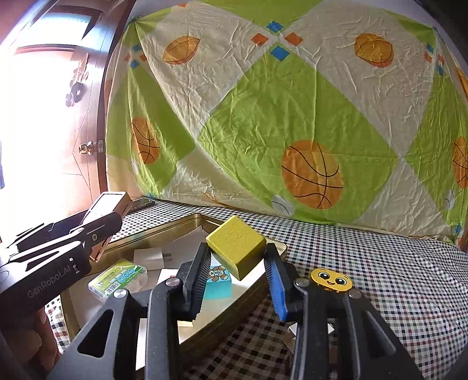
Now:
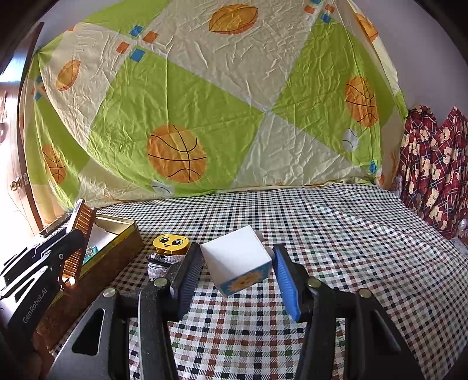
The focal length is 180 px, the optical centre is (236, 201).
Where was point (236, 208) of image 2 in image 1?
[362, 248]
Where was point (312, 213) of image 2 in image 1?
[420, 266]
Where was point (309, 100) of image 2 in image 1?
[431, 155]
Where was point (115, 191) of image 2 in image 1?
[222, 193]
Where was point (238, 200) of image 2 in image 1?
[359, 239]
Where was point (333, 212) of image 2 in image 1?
[434, 267]
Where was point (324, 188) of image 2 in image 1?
[423, 242]
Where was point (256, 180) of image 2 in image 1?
[375, 221]
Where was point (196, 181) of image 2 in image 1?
[325, 209]
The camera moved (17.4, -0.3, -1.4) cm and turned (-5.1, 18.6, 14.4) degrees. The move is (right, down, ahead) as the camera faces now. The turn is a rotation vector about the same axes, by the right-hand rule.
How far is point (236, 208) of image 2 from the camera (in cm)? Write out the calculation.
Same point in image 1: (362, 248)
Lens distortion: too large to triangulate
Estimated depth: about 40.3 cm
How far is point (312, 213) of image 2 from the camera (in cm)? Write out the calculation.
Same point in image 1: (420, 266)
Lens distortion: too large to triangulate
Estimated depth: about 34.8 cm
